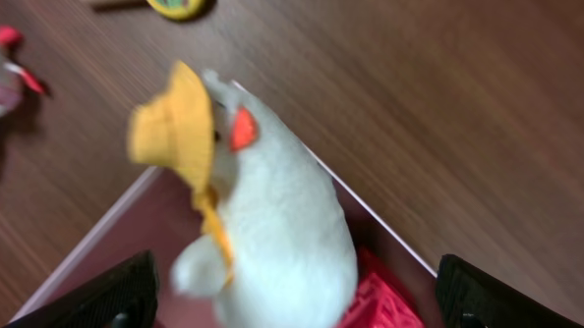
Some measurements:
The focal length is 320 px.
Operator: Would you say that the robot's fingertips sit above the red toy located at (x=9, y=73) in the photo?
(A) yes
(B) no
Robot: B
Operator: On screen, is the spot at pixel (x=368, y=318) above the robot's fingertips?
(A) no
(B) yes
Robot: A
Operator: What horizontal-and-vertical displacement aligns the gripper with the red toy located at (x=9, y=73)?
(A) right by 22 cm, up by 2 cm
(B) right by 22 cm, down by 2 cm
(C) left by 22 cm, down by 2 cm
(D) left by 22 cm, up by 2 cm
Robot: D
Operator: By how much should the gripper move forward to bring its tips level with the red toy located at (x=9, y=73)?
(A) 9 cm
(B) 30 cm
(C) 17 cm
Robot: C
